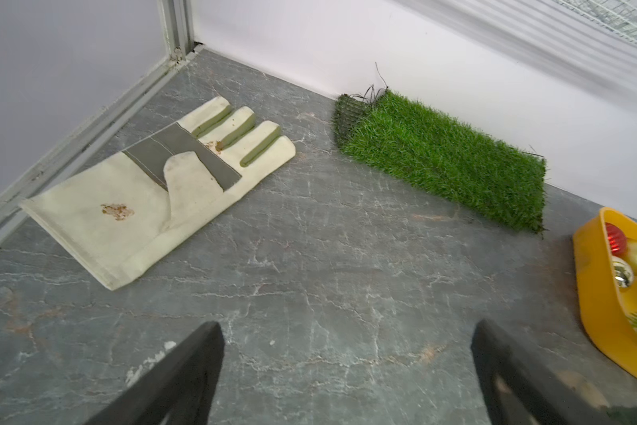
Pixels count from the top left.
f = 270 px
The side of the image the glove must move toward to reach the turf is the right.
Vertical direction of the turf from the glove in the frame: up
versus the turf, the glove in camera depth: closer
